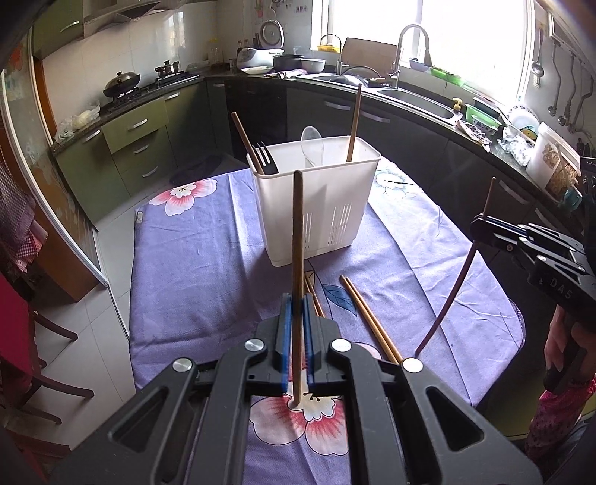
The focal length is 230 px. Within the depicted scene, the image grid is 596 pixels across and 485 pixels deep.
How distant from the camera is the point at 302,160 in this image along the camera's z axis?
26.1cm

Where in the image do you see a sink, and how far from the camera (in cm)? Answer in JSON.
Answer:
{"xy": [421, 99], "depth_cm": 88.4}

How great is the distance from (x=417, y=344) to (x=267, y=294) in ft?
0.699

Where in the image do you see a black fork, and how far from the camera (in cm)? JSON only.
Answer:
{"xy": [263, 159], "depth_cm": 24.0}

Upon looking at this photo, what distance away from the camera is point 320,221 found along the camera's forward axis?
27.8cm

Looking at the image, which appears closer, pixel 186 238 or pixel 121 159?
pixel 186 238

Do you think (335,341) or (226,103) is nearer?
(335,341)

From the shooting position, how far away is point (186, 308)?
0.924 ft

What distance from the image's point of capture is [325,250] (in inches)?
13.17

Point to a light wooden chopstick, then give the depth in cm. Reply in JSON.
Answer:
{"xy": [297, 239], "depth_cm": 14.1}

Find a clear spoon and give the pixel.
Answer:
(312, 144)

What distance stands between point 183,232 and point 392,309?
0.358 metres

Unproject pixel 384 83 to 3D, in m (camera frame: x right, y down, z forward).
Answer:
(0.481, -0.879, 0.953)

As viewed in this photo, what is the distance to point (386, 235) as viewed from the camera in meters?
0.367

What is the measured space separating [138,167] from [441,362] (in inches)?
75.95

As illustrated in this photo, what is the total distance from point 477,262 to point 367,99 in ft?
2.390

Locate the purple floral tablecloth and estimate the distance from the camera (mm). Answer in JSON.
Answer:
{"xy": [194, 269], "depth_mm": 323}

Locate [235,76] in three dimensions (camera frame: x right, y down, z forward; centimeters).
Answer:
(-37.5, -105.4, 111.6)

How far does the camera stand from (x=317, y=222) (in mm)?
277

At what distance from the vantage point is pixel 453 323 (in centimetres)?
26.3

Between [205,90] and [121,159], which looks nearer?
[121,159]

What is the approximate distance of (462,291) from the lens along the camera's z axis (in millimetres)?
296

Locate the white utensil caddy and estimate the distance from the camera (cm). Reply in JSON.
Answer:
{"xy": [317, 209], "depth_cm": 25.9}
